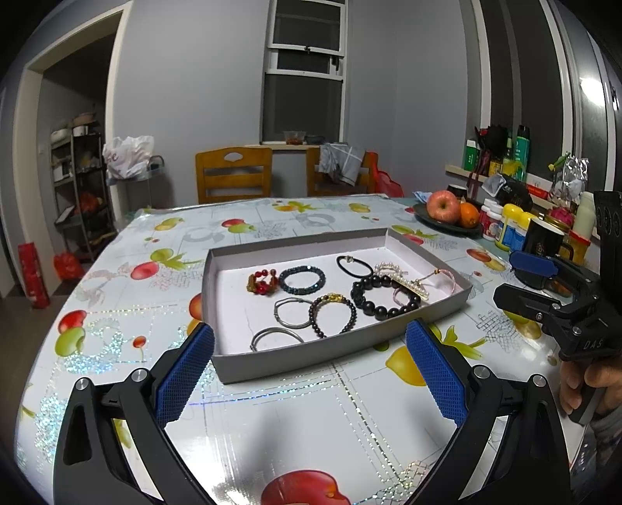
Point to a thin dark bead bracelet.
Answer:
(332, 314)

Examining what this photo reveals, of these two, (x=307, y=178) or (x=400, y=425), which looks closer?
(x=400, y=425)

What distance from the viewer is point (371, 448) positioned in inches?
4.89

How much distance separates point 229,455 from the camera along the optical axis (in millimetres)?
114

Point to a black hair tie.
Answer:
(353, 266)

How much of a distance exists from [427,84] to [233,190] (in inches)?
51.47

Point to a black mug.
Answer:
(542, 236)

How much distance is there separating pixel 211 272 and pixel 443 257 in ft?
1.29

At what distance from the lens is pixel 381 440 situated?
12.9 cm

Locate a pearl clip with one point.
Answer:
(400,277)

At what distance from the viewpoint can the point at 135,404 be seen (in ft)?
0.16

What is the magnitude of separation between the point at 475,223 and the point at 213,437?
0.65 meters

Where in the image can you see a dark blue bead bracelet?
(303, 278)

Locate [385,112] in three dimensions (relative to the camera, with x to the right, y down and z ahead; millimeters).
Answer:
(508, -989, 1368)

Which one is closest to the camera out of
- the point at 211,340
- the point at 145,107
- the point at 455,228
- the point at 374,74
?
the point at 211,340

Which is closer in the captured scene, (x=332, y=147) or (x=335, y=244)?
(x=335, y=244)

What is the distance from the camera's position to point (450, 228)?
503 millimetres

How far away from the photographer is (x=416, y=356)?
0.319 feet

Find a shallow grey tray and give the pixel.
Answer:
(272,366)

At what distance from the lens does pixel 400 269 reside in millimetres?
330

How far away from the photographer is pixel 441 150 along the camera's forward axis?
1.06 meters

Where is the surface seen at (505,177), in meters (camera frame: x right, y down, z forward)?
(0.562, -0.231, 0.495)

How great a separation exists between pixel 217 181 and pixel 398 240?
1082 mm
